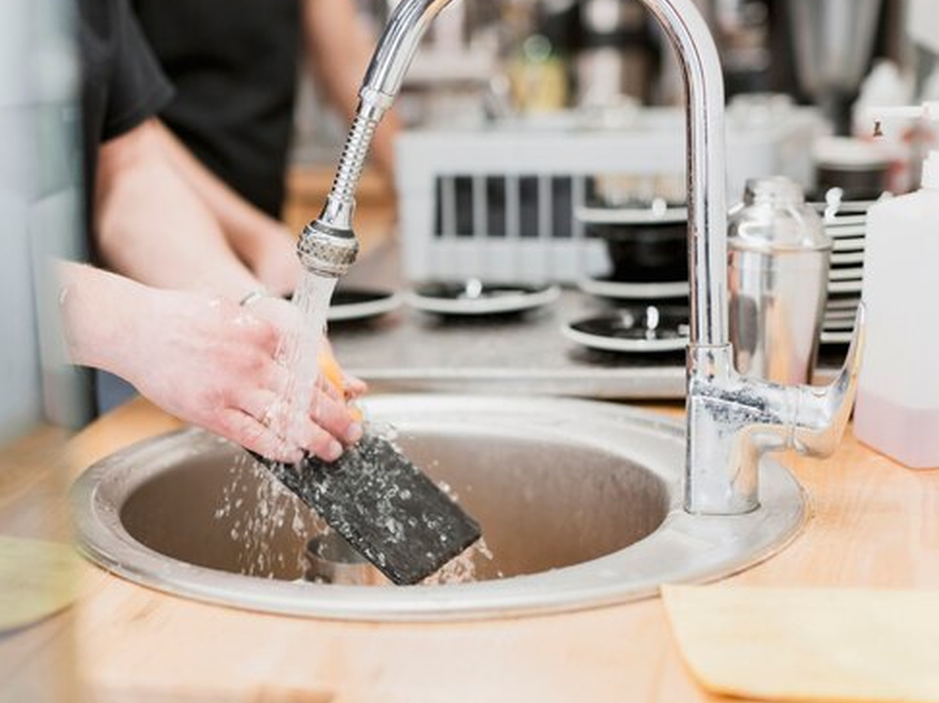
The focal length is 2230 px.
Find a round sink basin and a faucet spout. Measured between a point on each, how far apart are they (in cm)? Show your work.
Round sink basin: pixel (491, 458), depth ≈ 176.3 cm
Faucet spout: pixel (704, 194), depth ≈ 146.1 cm
Offset in the image plane ≈ 22.6 cm
Depth offset = 176.3 − 146.1 = 30.2 cm
Distance = √(offset in the image plane² + depth offset²) = √(22.6² + 30.2²) = 37.7 cm
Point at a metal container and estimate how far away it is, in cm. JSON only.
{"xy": [777, 281], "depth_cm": 167.5}
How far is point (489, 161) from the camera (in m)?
2.323
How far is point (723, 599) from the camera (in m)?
1.343
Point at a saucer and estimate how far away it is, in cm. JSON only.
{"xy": [480, 298], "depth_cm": 207.8}
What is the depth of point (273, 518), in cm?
172.7
